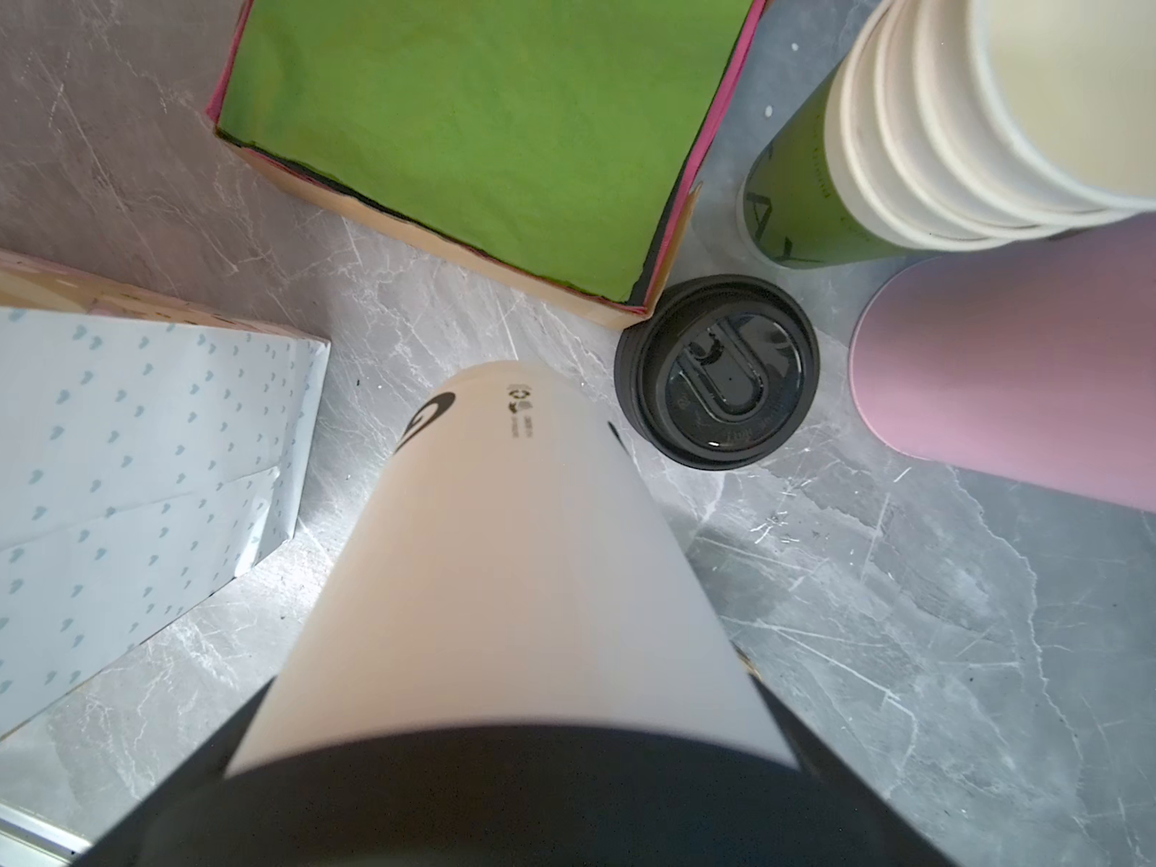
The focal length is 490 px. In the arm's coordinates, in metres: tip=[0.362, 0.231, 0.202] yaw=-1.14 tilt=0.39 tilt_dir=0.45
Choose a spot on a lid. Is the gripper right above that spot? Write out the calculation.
Lid: pixel (715, 371)
Spot straight below the gripper: (518, 490)
Error right in the picture: about 0.091 m
Error up in the picture: about 0.064 m
Picture right, in the arm's axes = (cos(yaw), sin(yaw)) = (cos(-1.14), sin(-1.14)) = (0.418, -0.909)
Picture up, in the arm's axes = (-sin(yaw), cos(yaw)) = (0.909, 0.418)
Move = error right * picture right + error up * picture up = 0.091 * (0.418, -0.909) + 0.064 * (0.909, 0.418) = (0.096, -0.056) m
Goal = tip + move = (0.362, 0.231) + (0.096, -0.056) = (0.458, 0.175) m
Distance to move = sqrt(0.096^2 + (-0.056)^2) = 0.111 m
Lined up (within 0.02 m)? 0.111 >= 0.02, so no
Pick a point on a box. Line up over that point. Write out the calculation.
Box: pixel (436, 240)
Spot straight below the gripper: (518, 490)
Error right in the picture: about -0.038 m
Error up in the picture: about 0.120 m
Picture right, in the arm's axes = (cos(yaw), sin(yaw)) = (cos(-1.14), sin(-1.14)) = (0.418, -0.909)
Picture up, in the arm's axes = (-sin(yaw), cos(yaw)) = (0.909, 0.418)
Move = error right * picture right + error up * picture up = -0.038 * (0.418, -0.909) + 0.120 * (0.909, 0.418) = (0.093, 0.085) m
Goal = tip + move = (0.362, 0.231) + (0.093, 0.085) = (0.455, 0.316) m
Distance to move = sqrt(0.093^2 + 0.085^2) = 0.126 m
Lined up before the move (within 0.02 m)? 0.126 >= 0.02, so no
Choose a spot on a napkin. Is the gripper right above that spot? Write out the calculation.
Napkin: pixel (473, 128)
Spot straight below the gripper: (518, 490)
Error right in the picture: about -0.021 m
Error up in the picture: about 0.167 m
Picture right, in the arm's axes = (cos(yaw), sin(yaw)) = (cos(-1.14), sin(-1.14)) = (0.418, -0.909)
Picture up, in the arm's axes = (-sin(yaw), cos(yaw)) = (0.909, 0.418)
Move = error right * picture right + error up * picture up = -0.021 * (0.418, -0.909) + 0.167 * (0.909, 0.418) = (0.143, 0.089) m
Goal = tip + move = (0.362, 0.231) + (0.143, 0.089) = (0.505, 0.320) m
Distance to move = sqrt(0.143^2 + 0.089^2) = 0.168 m
Lined up (within 0.02 m)? 0.168 >= 0.02, so no
